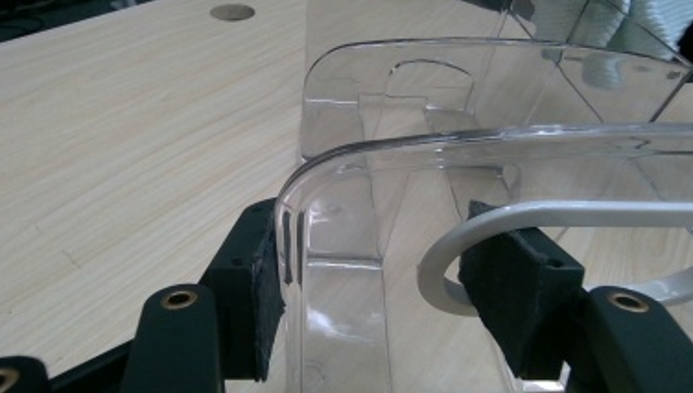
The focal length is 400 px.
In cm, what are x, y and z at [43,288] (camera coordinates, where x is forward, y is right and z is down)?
(19.9, -15.4, 4.7)

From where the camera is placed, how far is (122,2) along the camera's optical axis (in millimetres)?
1919

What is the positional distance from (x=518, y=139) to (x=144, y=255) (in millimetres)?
207

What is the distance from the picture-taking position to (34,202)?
0.237 meters

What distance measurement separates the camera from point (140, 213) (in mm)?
238

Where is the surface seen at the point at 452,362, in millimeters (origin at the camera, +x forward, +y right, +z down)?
(185, 49, 77)

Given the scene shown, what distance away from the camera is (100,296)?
199 millimetres

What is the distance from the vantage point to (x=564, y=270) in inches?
2.69

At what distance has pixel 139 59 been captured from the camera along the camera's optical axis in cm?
36.2

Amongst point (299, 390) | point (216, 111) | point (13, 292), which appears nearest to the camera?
point (299, 390)

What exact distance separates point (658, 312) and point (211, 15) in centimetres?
47.9

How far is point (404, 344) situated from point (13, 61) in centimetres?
39.9

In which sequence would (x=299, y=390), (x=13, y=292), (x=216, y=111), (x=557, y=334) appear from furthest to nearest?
1. (x=216, y=111)
2. (x=13, y=292)
3. (x=299, y=390)
4. (x=557, y=334)

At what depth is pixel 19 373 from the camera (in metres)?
0.052

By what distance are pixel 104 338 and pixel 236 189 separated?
11.2 cm

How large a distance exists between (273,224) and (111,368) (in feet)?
0.125

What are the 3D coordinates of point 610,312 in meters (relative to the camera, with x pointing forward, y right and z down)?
(0.063, 0.042, 0.018)

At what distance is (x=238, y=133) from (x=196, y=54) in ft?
0.435

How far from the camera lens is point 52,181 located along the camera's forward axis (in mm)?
250

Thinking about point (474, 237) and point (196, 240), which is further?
point (196, 240)

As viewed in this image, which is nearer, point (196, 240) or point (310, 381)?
point (310, 381)

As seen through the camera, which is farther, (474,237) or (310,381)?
(310,381)

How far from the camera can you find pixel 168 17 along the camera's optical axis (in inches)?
16.82
